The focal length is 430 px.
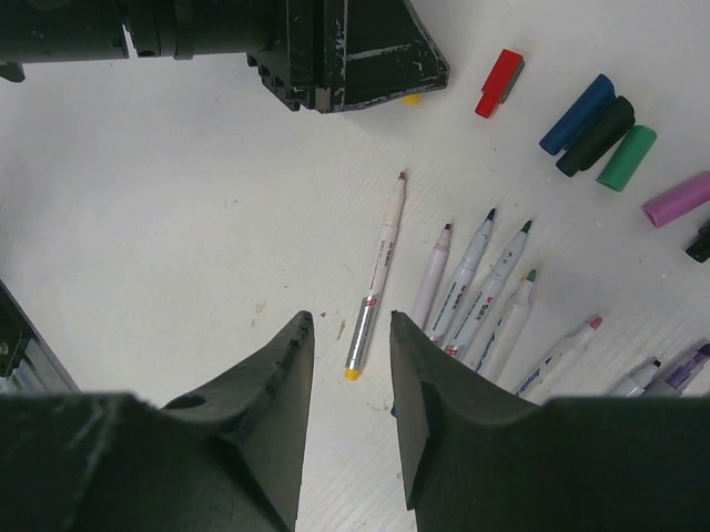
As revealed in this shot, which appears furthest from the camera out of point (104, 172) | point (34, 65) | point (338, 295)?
point (34, 65)

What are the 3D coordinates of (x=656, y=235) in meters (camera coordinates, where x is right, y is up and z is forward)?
(0.145, 0.016, 0.207)

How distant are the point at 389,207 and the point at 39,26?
0.596 feet

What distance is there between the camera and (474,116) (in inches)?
9.62

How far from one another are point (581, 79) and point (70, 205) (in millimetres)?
439

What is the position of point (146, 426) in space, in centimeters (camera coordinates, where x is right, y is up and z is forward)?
(-1.8, -1.3, 3.6)

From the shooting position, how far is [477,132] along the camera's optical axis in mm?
243

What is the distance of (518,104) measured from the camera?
0.234 metres

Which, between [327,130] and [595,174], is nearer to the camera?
[595,174]

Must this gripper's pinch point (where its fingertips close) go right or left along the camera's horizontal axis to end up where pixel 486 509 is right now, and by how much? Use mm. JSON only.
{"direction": "right", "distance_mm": 17}

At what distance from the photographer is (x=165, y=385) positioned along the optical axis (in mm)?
360

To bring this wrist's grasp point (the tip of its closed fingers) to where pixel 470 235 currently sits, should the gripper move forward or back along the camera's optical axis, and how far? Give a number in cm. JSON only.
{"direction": "forward", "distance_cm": 9.7}

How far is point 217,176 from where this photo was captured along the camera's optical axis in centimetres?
33.0

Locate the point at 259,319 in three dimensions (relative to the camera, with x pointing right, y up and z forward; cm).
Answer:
(-7.1, -3.7, 31.5)

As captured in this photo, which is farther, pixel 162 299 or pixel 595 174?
pixel 162 299

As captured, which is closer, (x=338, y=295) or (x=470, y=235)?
(x=470, y=235)

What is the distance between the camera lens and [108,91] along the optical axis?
385mm

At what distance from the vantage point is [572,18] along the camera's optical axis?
221mm

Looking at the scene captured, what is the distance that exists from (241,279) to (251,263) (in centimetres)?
1.6

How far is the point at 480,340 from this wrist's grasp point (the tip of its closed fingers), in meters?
0.122

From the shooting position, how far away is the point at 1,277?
47.2 cm

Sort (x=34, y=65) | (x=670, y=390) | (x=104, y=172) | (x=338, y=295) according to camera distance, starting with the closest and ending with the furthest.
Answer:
1. (x=670, y=390)
2. (x=338, y=295)
3. (x=104, y=172)
4. (x=34, y=65)

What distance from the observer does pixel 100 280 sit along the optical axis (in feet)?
1.296

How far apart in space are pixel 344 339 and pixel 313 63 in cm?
16.7

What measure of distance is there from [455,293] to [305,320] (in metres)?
0.129

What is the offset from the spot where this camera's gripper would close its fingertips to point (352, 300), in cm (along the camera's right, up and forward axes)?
(-0.1, -0.3, 13.2)

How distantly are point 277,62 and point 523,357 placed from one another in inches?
7.58
